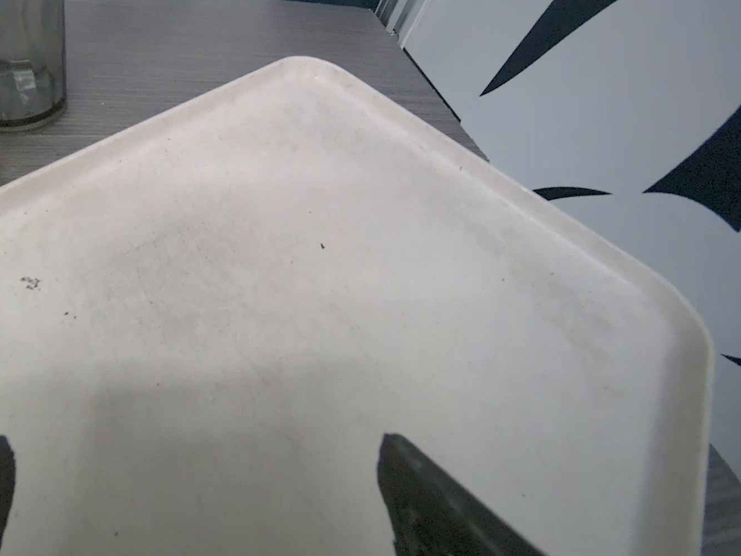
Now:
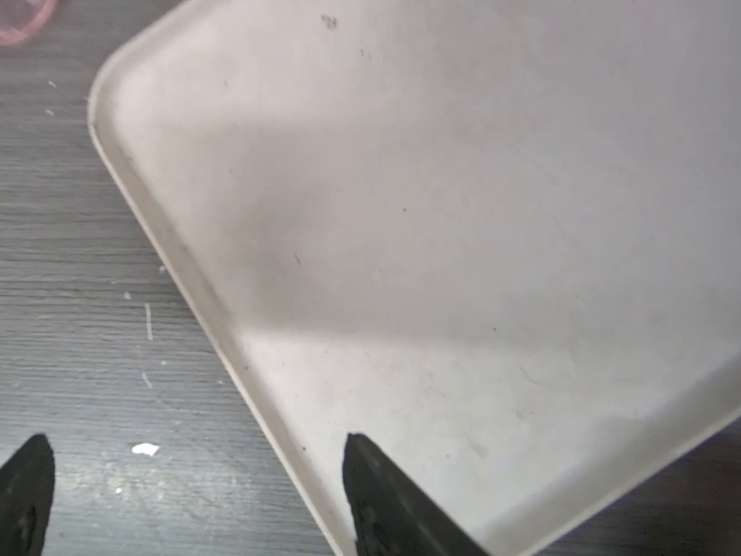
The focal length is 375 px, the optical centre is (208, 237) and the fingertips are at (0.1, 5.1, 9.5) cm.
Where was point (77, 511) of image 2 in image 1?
out of view
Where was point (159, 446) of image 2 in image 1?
out of view
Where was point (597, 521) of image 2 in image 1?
out of view
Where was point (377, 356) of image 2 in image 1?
out of view
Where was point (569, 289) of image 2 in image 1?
out of view
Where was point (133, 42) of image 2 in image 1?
out of view
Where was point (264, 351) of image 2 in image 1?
out of view
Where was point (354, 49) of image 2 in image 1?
[57, 311]
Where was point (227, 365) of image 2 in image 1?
out of view
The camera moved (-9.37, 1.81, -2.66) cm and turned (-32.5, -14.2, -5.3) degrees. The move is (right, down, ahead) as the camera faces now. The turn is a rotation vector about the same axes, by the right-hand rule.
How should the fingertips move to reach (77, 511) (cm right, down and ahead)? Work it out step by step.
In image 1: out of view, so can't triangulate
Estimated depth ~ 18.0 cm
Right of the camera ~ -6.2 cm
Down from the camera ~ 12.3 cm
From the fingertips = (right, down, depth) - fingertips = (-6.2, 12.3, 18.0) - (0.1, 5.1, 9.5) = (-6.3, 7.2, 8.5) cm
Is that point where the fingertips would close? no
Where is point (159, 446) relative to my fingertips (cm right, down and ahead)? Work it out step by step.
In image 1: out of view, so can't triangulate
Estimated depth ~ 17.9 cm
Right of the camera ~ -2.3 cm
Down from the camera ~ 9.3 cm
From the fingertips = (right, down, depth) - fingertips = (-2.3, 9.3, 17.9) - (0.1, 5.1, 9.5) = (-2.4, 4.2, 8.4) cm
Is that point where the fingertips would close? no
